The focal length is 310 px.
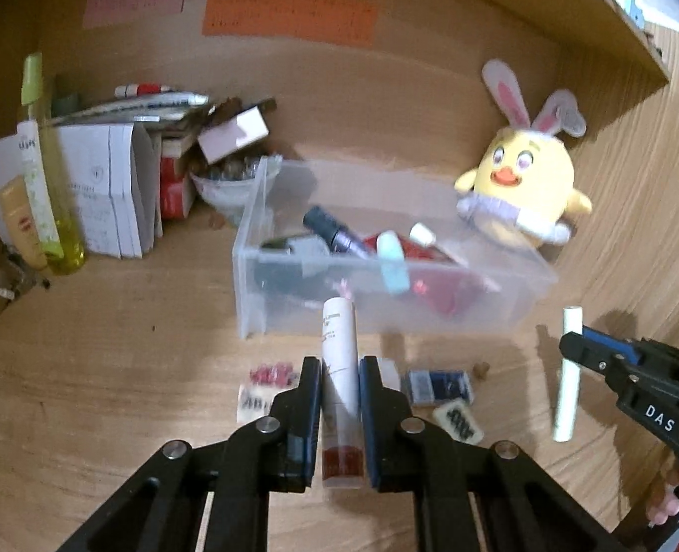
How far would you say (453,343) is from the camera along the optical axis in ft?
0.797

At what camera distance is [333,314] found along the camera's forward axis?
0.136 metres

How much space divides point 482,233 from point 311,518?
32.9 centimetres

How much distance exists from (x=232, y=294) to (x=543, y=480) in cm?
24.2

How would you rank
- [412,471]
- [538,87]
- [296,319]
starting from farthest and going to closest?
[538,87], [296,319], [412,471]

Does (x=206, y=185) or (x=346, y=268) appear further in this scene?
(x=206, y=185)

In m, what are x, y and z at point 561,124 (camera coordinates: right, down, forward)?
(0.316, -0.222, 0.313)

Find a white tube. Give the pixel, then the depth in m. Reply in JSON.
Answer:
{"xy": [340, 367], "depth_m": 0.115}

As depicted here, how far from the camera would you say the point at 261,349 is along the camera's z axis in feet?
0.683

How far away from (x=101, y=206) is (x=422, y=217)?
343 mm

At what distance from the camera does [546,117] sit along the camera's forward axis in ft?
1.077

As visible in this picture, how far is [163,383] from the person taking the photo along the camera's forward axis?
0.169m

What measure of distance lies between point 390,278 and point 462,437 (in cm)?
11.2

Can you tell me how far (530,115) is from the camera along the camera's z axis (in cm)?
37.4

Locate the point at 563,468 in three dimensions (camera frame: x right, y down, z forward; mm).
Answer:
(173, 145, 153)

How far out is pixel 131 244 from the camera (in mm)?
241

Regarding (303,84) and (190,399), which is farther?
(303,84)

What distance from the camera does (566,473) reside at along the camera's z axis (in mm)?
149
